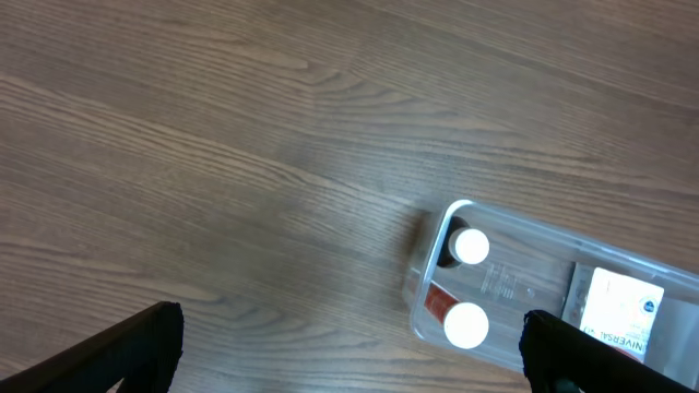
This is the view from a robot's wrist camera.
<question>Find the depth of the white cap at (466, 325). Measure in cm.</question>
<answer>26.7 cm</answer>
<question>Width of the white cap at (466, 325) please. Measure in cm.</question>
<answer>3.4 cm</answer>
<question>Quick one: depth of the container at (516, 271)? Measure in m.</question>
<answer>0.417 m</answer>
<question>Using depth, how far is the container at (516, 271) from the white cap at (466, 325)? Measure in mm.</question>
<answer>185 mm</answer>
